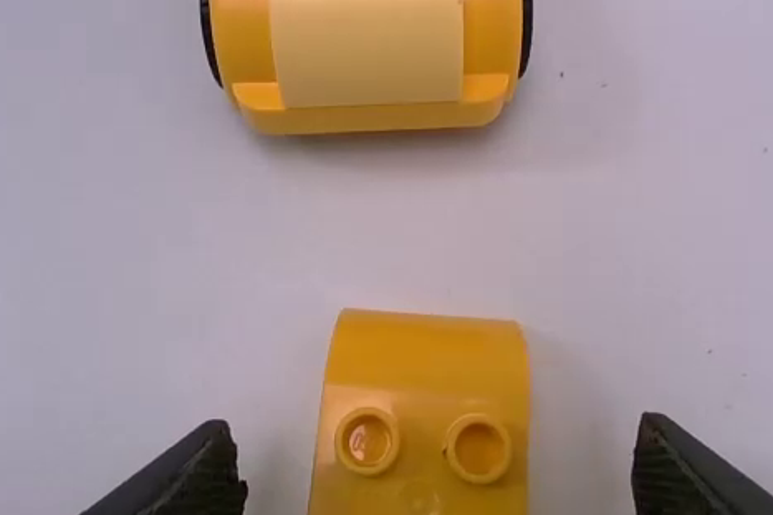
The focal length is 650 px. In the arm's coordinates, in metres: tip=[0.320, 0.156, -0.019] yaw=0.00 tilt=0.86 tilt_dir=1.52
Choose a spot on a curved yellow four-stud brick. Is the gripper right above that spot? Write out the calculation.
Curved yellow four-stud brick: pixel (419, 505)
Going straight down, the gripper lands at: (437, 454)
Gap right in the picture: about -0.002 m
Gap up in the picture: about -0.007 m
Picture right, in the arm's axes = (cos(yaw), sin(yaw)) = (cos(0.00), sin(0.00)) = (1.000, 0.000)
Picture up, in the arm's axes = (-sin(yaw), cos(yaw)) = (0.000, 1.000)
Move = gap right * picture right + gap up * picture up = -0.002 * (1.000, 0.000) + (-0.007) * (0.000, 1.000) = (-0.002, -0.007) m
Goal = tip + move = (0.320, 0.156) + (-0.002, -0.007) = (0.318, 0.149) m
Length of the move = sqrt((-0.002)^2 + (-0.007)^2) = 0.007 m
Lined up (within 0.02 m)? 0.007 < 0.02, so yes
